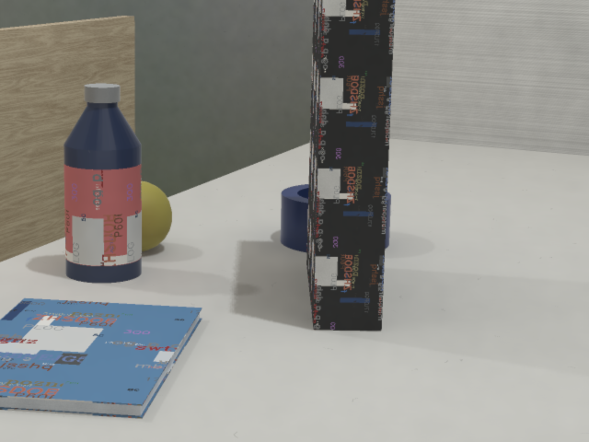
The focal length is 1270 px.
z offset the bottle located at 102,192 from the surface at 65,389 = 26 centimetres
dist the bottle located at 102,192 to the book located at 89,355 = 23 centimetres
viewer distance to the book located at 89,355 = 87 centimetres
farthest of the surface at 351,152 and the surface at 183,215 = The surface at 183,215
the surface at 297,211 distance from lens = 120 centimetres
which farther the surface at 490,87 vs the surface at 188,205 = The surface at 490,87
